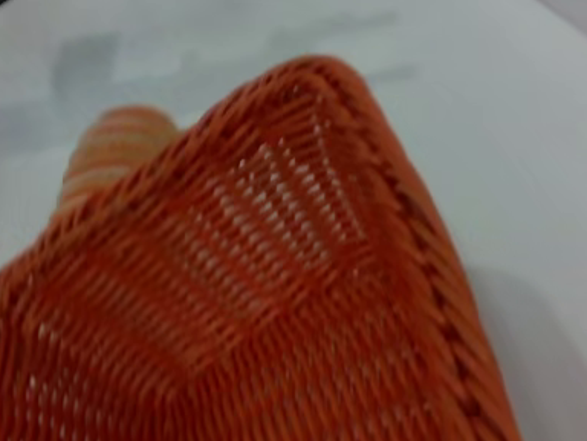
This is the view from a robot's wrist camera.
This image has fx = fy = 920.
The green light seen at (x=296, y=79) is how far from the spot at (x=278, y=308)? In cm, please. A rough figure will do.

This image doesn't seem to have a green light in it.

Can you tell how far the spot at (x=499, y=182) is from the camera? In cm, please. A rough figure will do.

Approximately 51 cm

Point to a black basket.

This photo doesn't show any black basket.

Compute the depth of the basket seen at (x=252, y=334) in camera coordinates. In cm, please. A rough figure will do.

Approximately 46 cm

